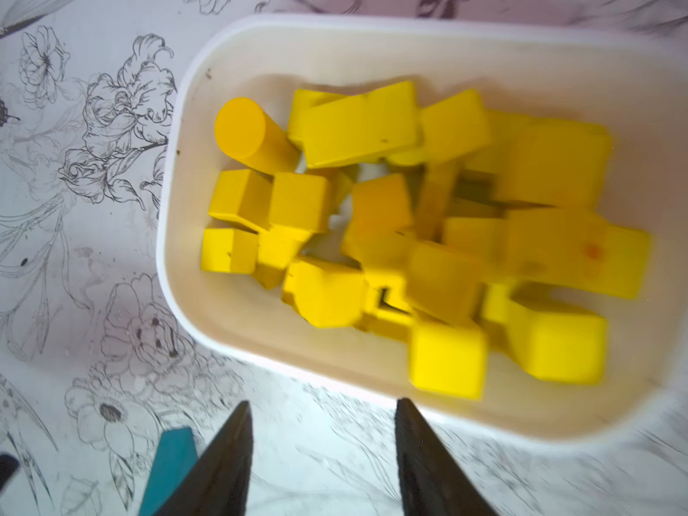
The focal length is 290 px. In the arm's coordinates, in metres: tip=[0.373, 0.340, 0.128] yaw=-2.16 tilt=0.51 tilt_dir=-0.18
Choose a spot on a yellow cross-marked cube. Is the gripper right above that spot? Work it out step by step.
Yellow cross-marked cube: pixel (229, 246)
Where the gripper would land: (351, 350)
Gap right in the picture ≈ -0.075 m
Gap up in the picture ≈ 0.053 m
Picture right, in the arm's axes = (cos(yaw), sin(yaw)) = (cos(-2.16), sin(-2.16)) = (-0.556, -0.831)
Picture up, in the arm's axes = (-sin(yaw), cos(yaw)) = (0.831, -0.556)
Move = gap right * picture right + gap up * picture up = -0.075 * (-0.556, -0.831) + 0.053 * (0.831, -0.556) = (0.086, 0.033) m
New position = tip + move = (0.373, 0.340) + (0.086, 0.033) = (0.459, 0.373) m
Distance to move = sqrt(0.086^2 + 0.033^2) = 0.092 m
Lined up (within 0.02 m)? 0.092 >= 0.02, so no
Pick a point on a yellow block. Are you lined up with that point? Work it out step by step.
Yellow block: pixel (250, 136)
Where the gripper would land: (351, 350)
Gap right in the picture ≈ -0.052 m
Gap up in the picture ≈ 0.106 m
Picture right, in the arm's axes = (cos(yaw), sin(yaw)) = (cos(-2.16), sin(-2.16)) = (-0.556, -0.831)
Picture up, in the arm's axes = (-sin(yaw), cos(yaw)) = (0.831, -0.556)
Move = gap right * picture right + gap up * picture up = -0.052 * (-0.556, -0.831) + 0.106 * (0.831, -0.556) = (0.117, -0.016) m
New position = tip + move = (0.373, 0.340) + (0.117, -0.016) = (0.490, 0.324) m
Distance to move = sqrt(0.117^2 + (-0.016)^2) = 0.118 m
Lined up (within 0.02 m)? 0.118 >= 0.02, so no
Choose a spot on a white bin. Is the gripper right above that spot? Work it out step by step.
White bin: pixel (608, 79)
Where the gripper would land: (351, 350)
Gap right in the picture ≈ 0.110 m
Gap up in the picture ≈ 0.120 m
Picture right, in the arm's axes = (cos(yaw), sin(yaw)) = (cos(-2.16), sin(-2.16)) = (-0.556, -0.831)
Picture up, in the arm's axes = (-sin(yaw), cos(yaw)) = (0.831, -0.556)
Move = gap right * picture right + gap up * picture up = 0.110 * (-0.556, -0.831) + 0.120 * (0.831, -0.556) = (0.039, -0.158) m
New position = tip + move = (0.373, 0.340) + (0.039, -0.158) = (0.412, 0.182) m
Distance to move = sqrt(0.039^2 + (-0.158)^2) = 0.163 m
Lined up (within 0.02 m)? 0.163 >= 0.02, so no
